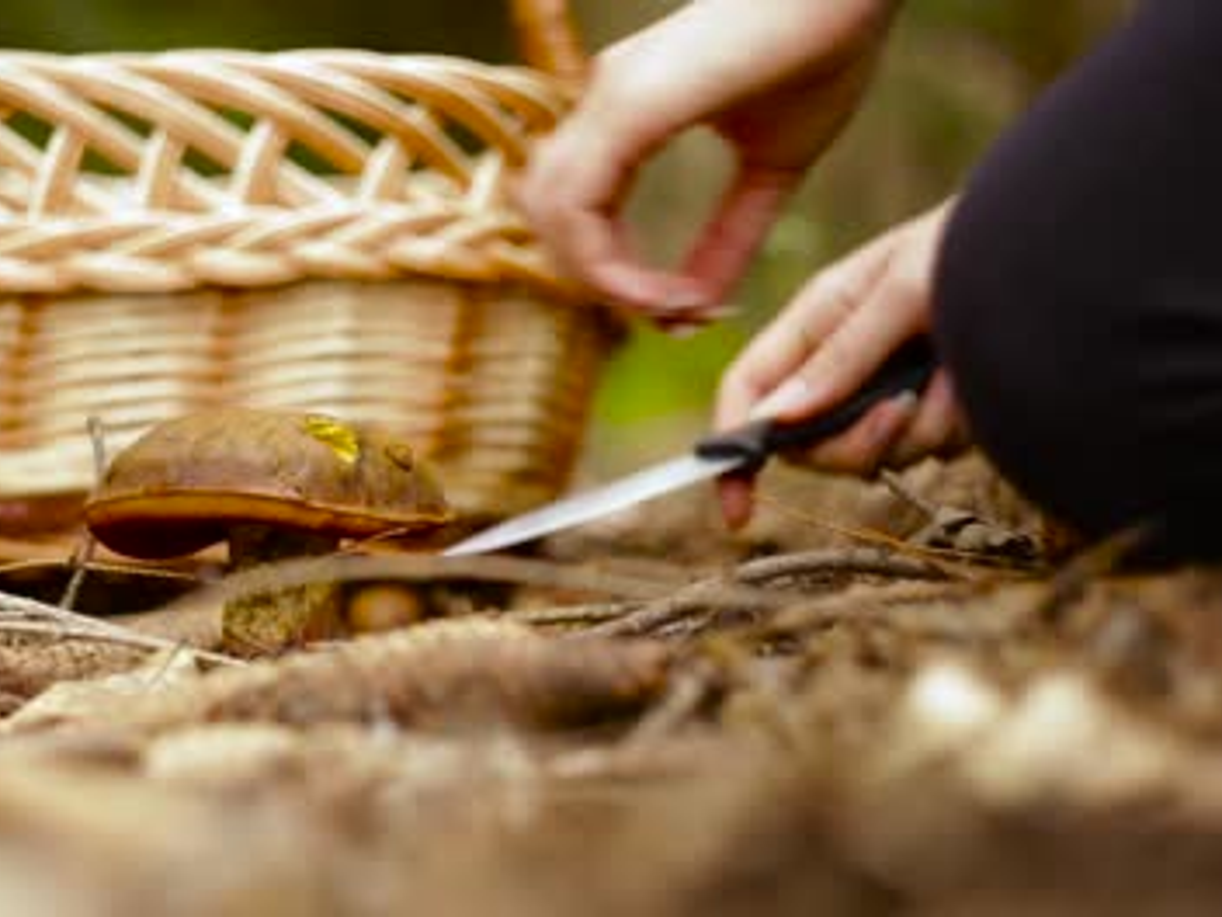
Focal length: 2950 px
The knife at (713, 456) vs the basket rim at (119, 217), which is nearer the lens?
knife
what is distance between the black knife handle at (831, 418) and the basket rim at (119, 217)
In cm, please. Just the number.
41.5
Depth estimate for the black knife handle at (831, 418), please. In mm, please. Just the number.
966
